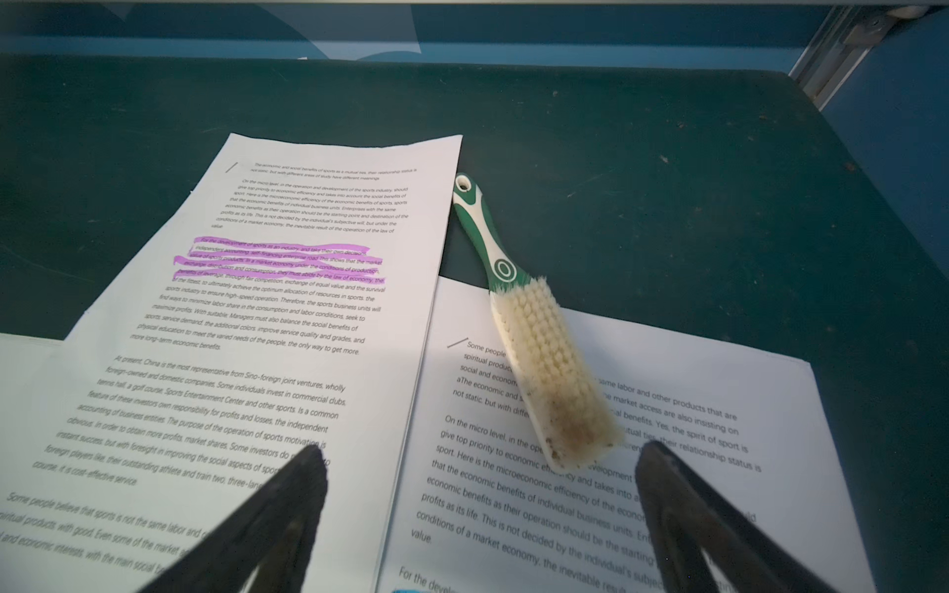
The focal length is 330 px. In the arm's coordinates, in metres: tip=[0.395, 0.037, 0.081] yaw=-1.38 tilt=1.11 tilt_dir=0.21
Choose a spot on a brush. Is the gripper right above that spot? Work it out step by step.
Brush: at (543, 359)
Spot straight below the gripper: (480, 496)
Error right in the image ≈ 0.030 m
Error up in the image ≈ 0.049 m
Image right, in the arm's axes = (cos(yaw), sin(yaw)) = (cos(-1.38), sin(-1.38)) = (0.190, -0.982)
Image up, in the arm's axes = (-sin(yaw), cos(yaw)) = (0.982, 0.190)
Move = error right × image right + error up × image up = 0.030 × (0.190, -0.982) + 0.049 × (0.982, 0.190) = (0.054, -0.020) m
Goal = tip + move = (0.395, 0.037) + (0.054, -0.020) = (0.449, 0.017) m
Distance to move = √(0.054² + (-0.020)²) = 0.058 m
Lined up (within 0.02 m)? 0.058 ≥ 0.02, so no
